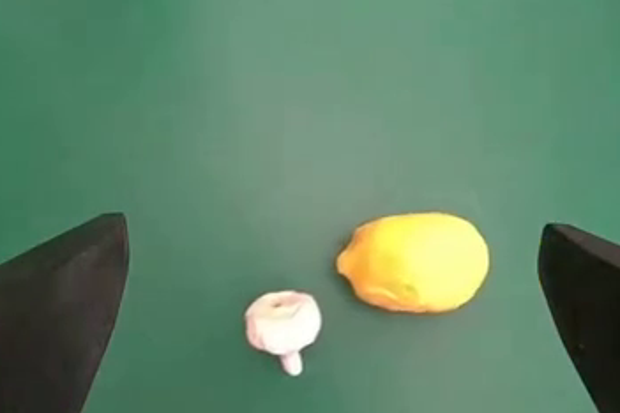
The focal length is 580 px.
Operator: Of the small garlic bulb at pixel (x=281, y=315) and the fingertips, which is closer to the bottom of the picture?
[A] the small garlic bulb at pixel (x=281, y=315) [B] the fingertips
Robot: A
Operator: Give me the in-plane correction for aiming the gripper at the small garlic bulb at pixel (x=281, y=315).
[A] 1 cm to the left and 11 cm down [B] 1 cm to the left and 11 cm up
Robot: A
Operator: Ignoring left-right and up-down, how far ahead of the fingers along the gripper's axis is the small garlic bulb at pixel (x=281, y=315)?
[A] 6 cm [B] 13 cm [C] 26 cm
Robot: B
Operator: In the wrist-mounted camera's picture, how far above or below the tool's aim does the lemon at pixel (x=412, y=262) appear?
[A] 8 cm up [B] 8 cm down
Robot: B
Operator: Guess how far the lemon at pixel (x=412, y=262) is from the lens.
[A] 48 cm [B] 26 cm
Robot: B
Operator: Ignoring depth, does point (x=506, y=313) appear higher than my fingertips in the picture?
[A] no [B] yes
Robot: A
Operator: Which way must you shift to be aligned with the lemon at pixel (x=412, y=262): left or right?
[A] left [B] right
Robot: B
